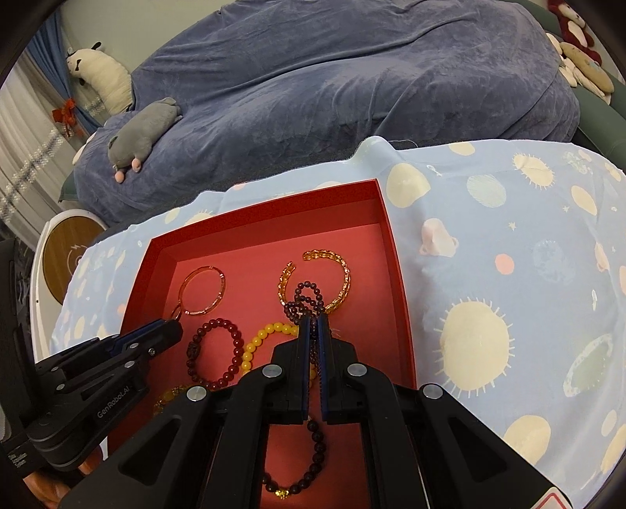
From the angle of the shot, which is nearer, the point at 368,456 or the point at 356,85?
the point at 368,456

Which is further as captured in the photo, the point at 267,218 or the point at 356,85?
the point at 356,85

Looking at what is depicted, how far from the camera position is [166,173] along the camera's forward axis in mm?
728

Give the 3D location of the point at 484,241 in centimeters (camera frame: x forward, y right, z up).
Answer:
(16.8, 14.3, 1.9)

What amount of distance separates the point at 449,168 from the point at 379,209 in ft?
0.386

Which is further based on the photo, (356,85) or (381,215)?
(356,85)

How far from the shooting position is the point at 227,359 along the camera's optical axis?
7.08 inches

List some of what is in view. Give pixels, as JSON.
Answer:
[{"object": "amber link bracelet", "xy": [336, 274]}, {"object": "dark red bead bracelet", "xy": [217, 354]}, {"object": "dark purple bead strand", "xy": [304, 300]}]

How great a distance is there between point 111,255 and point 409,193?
0.504 meters

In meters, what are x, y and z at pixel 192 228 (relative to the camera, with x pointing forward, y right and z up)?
(0.214, -0.119, 0.035)

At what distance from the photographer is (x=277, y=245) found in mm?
225

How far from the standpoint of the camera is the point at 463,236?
176 millimetres

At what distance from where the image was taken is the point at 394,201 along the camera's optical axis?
203 mm

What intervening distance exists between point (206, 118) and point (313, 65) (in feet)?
1.540

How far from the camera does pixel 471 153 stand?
0.222m

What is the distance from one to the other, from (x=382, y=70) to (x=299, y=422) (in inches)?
32.29

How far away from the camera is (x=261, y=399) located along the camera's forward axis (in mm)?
64

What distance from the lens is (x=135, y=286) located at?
19.7cm
